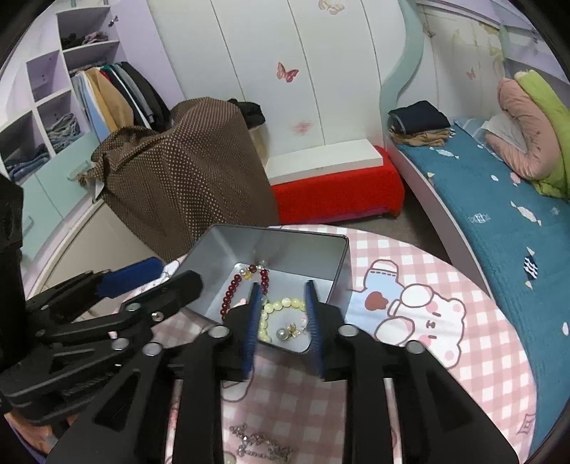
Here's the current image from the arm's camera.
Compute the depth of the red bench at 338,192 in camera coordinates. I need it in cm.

About 110.1 cm

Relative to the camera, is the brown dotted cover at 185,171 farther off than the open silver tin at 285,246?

Yep

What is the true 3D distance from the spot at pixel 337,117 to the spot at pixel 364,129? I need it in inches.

About 7.3 in

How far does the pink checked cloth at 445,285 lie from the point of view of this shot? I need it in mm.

About 167 mm

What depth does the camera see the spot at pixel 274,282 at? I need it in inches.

About 9.2 in

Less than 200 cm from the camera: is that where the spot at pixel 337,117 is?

Yep

